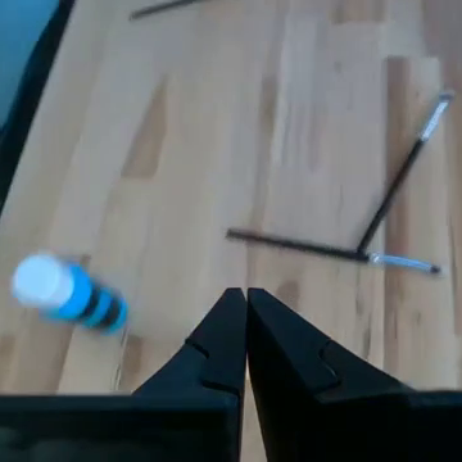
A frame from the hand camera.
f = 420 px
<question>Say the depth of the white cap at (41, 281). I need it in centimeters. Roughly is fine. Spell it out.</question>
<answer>Twenty-two centimetres.</answer>
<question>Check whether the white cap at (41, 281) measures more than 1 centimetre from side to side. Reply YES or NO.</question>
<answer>YES.</answer>
